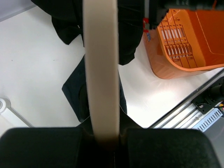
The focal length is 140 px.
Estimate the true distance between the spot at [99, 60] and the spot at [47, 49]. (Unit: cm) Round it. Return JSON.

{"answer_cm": 59}

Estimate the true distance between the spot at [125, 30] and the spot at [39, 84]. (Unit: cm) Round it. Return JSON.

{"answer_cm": 38}

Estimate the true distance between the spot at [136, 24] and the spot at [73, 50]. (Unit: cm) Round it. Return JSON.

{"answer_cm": 42}

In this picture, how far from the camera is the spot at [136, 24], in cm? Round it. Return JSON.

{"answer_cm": 20}

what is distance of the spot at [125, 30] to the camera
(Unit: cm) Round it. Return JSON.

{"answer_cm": 43}

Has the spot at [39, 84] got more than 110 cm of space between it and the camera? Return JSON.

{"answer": false}

